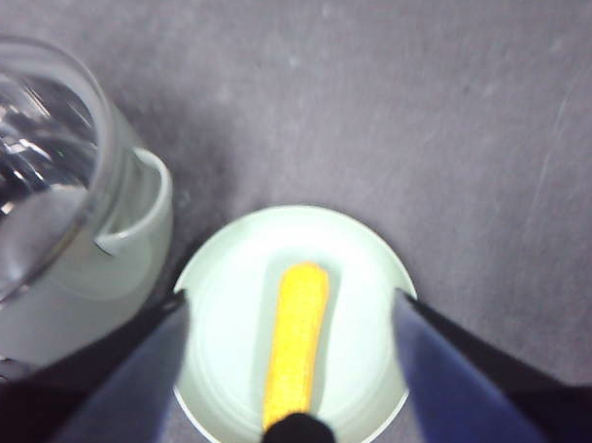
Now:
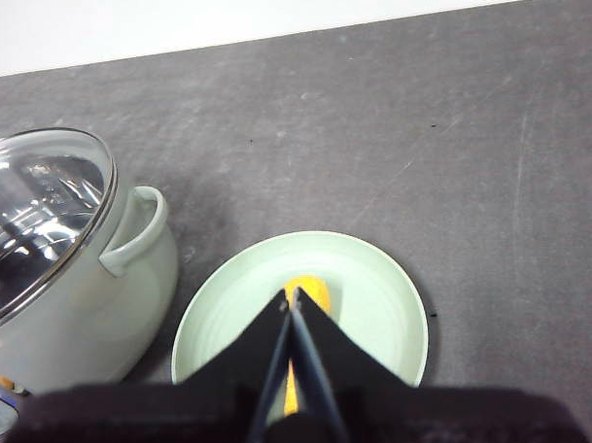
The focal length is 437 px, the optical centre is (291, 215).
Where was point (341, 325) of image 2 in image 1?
[336, 314]
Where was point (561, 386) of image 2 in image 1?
hidden
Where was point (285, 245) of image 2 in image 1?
[288, 217]
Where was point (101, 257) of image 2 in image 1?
[98, 240]
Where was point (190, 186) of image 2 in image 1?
[185, 111]
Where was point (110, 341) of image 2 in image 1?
[103, 315]
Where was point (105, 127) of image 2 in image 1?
[84, 4]
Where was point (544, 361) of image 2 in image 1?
hidden
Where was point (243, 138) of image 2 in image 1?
[250, 58]
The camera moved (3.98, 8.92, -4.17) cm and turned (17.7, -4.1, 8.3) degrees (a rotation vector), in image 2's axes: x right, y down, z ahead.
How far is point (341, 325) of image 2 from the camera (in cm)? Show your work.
Match in image 1: (336, 314)
Lens distortion: small
Without the rotation = (336, 314) rotated by (-17.7, 4.1, -8.3) degrees = (403, 462)
Shift in y = 462 - 325 = 137 px
Pixels from centre = 462 - 215 = 247 px
Depth = (focal length * move down - pixels from centre * move ahead) / shift = (437 * 8.92 - 247 * (-4.17)) / 137 = (3898.04 - (-1029.99)) / 137 = 4928.03 / 137 = 36.0 cm
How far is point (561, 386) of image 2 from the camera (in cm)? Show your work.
Match in image 1: hidden, so can't triangulate
Depth: about 29.4 cm
